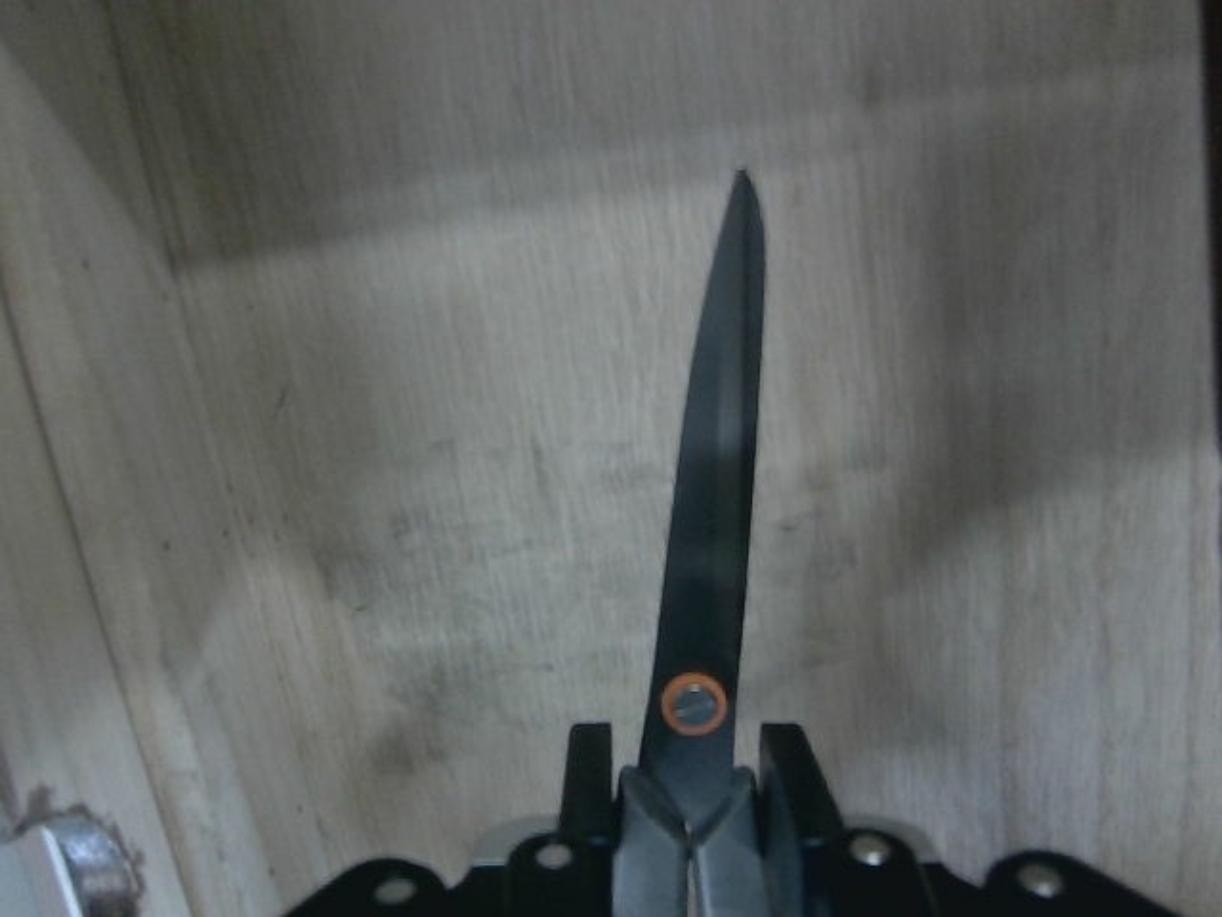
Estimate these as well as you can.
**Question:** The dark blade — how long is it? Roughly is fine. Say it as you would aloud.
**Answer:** one hundred six millimetres

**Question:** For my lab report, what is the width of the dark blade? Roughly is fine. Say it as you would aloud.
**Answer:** twelve millimetres

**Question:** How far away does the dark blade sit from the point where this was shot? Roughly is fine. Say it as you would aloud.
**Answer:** one hundred forty millimetres

